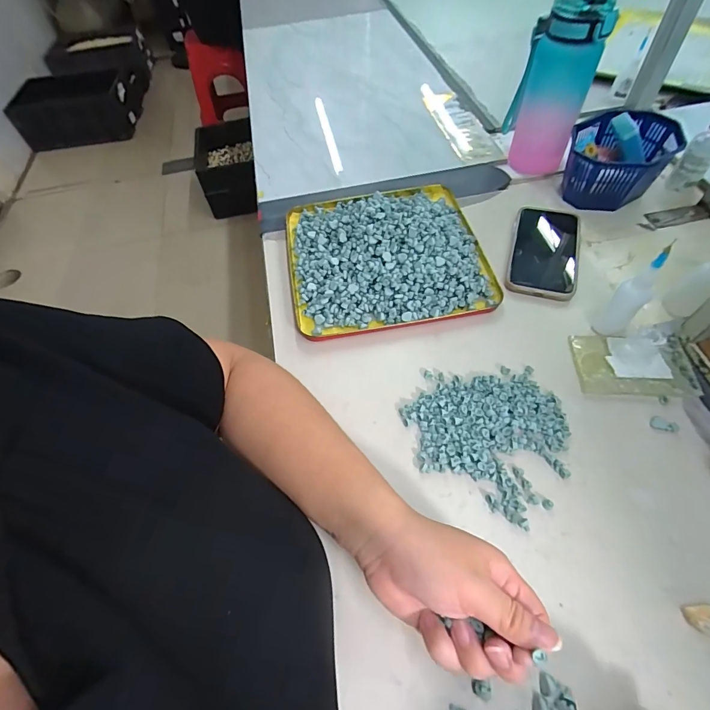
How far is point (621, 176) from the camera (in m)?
0.513
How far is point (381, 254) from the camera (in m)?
0.466
